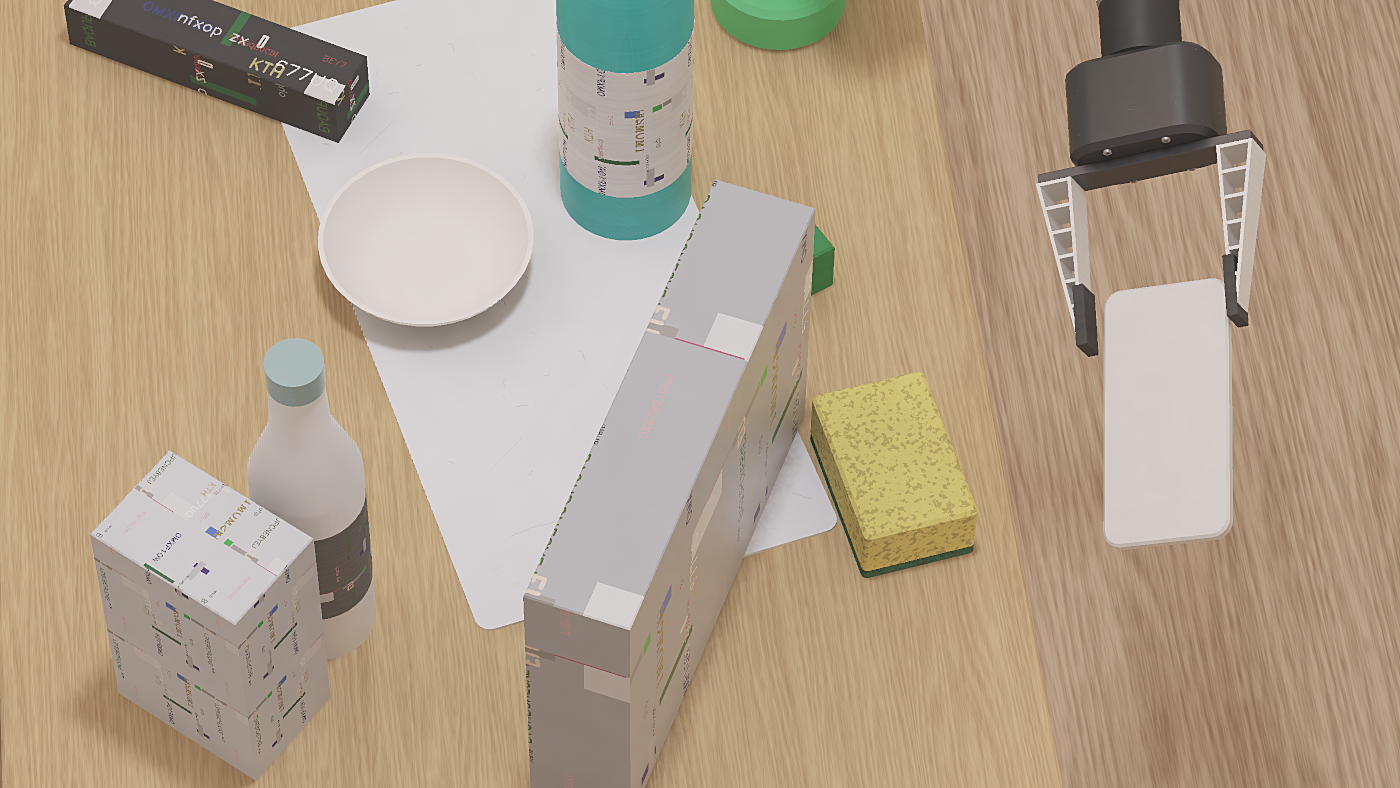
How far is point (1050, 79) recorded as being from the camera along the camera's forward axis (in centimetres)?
356.8

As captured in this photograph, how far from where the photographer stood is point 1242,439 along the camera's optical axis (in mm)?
3365

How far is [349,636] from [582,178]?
1.025 ft

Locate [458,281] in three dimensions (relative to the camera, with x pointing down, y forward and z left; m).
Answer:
(-0.064, 2.521, 0.137)

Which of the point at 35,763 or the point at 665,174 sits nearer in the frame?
the point at 35,763

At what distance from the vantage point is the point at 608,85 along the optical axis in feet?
7.980

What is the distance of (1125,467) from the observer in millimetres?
2386

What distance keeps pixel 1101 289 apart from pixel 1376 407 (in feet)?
0.762

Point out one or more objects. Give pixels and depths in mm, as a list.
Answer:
- bowl (425,239): 2538 mm
- box (212,614): 2218 mm

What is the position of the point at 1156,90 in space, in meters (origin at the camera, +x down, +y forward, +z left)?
(-0.166, 2.426, -0.250)

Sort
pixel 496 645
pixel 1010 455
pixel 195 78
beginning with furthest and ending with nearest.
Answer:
pixel 1010 455, pixel 195 78, pixel 496 645

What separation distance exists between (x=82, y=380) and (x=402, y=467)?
0.624 feet

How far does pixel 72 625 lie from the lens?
239.1 cm

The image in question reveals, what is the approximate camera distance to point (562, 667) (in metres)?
2.221

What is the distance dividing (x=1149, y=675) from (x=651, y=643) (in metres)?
1.071

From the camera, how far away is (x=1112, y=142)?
95.65 inches

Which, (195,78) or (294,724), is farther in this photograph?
(195,78)

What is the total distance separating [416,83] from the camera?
2.610m
